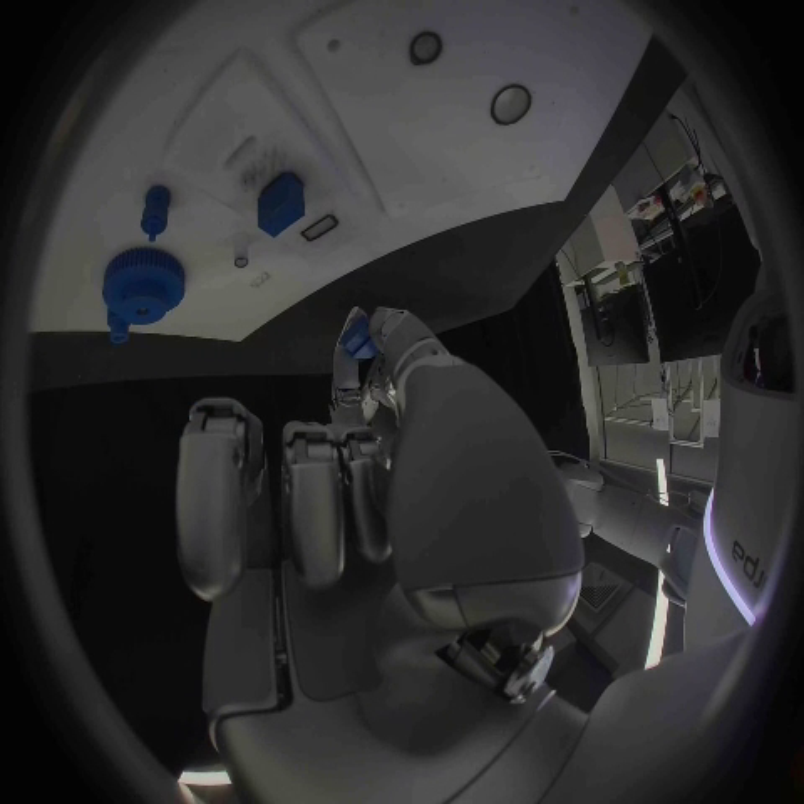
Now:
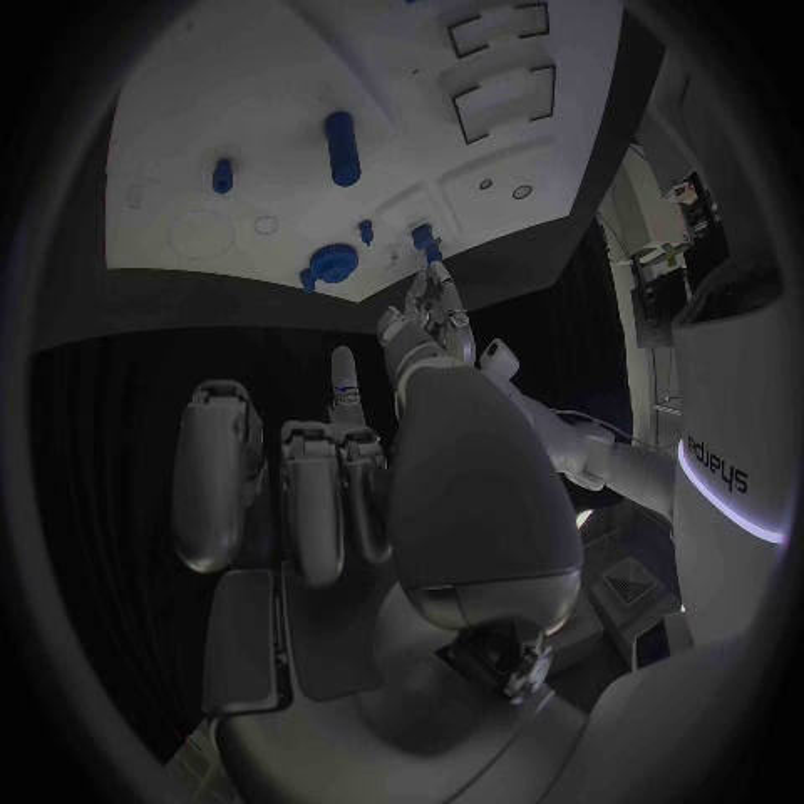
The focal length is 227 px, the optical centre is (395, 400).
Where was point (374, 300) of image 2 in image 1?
[261, 335]
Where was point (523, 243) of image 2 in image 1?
[489, 245]
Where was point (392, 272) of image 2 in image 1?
[272, 292]
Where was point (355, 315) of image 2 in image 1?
[251, 357]
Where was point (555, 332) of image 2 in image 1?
[505, 359]
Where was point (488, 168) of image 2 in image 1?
out of view
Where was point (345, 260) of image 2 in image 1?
[150, 280]
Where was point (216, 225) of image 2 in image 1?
out of view
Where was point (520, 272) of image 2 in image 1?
[476, 292]
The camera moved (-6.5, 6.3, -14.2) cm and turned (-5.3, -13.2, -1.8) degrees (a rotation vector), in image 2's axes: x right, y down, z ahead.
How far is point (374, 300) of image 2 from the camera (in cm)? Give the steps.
Same point in image 1: (261, 335)
Lens distortion: too large to triangulate
Depth by eye ≈ 45.2 cm
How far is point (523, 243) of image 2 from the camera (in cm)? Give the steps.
Same point in image 1: (489, 245)
Lens distortion: too large to triangulate
Depth by eye ≈ 31.7 cm
